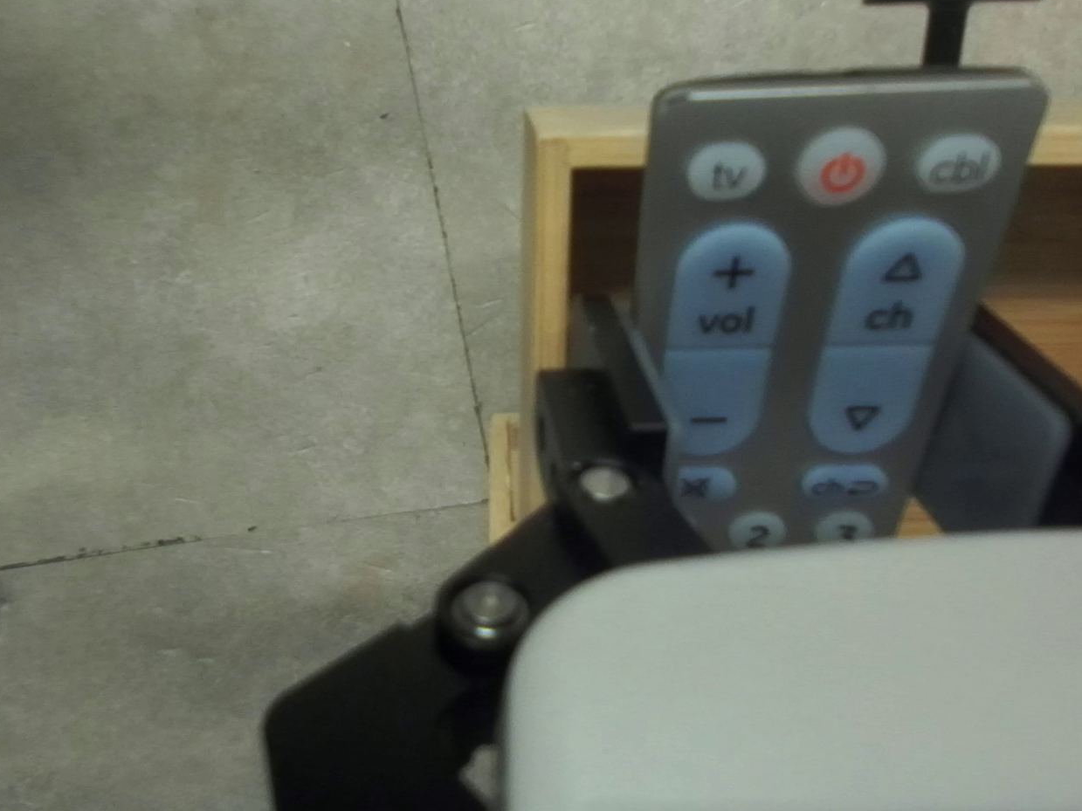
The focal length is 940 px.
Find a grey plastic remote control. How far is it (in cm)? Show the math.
Position in the image: (834, 181)
Endpoints: (634, 308), (975, 308)
Size in the image = 975 - 634 = 341 px
Physical size ≈ 4.7 cm
Depth = focal length * physical size / size in the image = 940 * 4.7 / 341 = 13.0 cm
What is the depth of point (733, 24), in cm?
29.0
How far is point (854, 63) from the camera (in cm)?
29.2
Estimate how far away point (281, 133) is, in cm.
31.2
